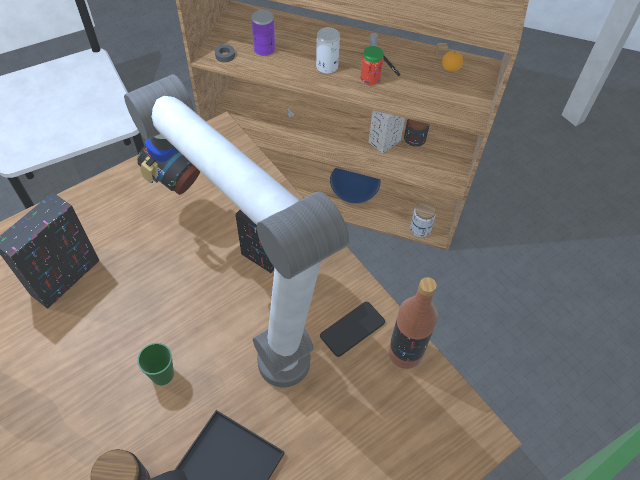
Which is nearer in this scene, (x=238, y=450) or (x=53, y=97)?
(x=238, y=450)

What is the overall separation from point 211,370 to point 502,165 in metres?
1.59

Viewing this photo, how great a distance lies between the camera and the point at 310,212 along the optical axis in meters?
0.83

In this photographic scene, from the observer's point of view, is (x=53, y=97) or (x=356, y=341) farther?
(x=53, y=97)

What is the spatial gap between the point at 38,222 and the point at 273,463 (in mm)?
675

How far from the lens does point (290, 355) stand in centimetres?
127.2

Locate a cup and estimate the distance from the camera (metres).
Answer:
[156, 362], 1.362 metres

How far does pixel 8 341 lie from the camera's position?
1.40m

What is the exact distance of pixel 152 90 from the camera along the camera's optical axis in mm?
1103

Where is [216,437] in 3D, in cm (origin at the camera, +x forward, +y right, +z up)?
(129.4, -20.7, -39.6)

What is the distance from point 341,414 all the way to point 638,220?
161.3 centimetres

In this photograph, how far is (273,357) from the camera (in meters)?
1.26

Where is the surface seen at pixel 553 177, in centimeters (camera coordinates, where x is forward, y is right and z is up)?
(249.5, 90.2, 24.1)

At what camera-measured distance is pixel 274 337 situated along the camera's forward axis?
1186 mm

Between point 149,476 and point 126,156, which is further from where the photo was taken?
point 126,156

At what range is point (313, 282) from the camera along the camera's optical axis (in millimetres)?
961

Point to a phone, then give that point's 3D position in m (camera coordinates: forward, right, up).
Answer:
(352, 329), at (1.425, 0.072, -0.198)

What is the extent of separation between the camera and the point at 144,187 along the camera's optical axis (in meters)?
1.64

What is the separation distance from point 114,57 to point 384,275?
1.55 m
